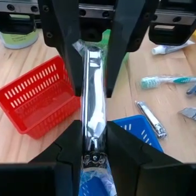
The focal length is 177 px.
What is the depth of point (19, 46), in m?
0.48
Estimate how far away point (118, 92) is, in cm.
36.1
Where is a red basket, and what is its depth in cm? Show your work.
Pixel: (36, 98)
Endpoints: (25, 73), (56, 125)
Size in pixels = sqrt((56 - 25)**2 + (125 - 73)**2) = 61 px
Real size ~ 11.5 cm
Depth = focal length * real size / size in pixels = 177 * 11.5 / 61 = 33.4 cm
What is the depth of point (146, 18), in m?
0.14
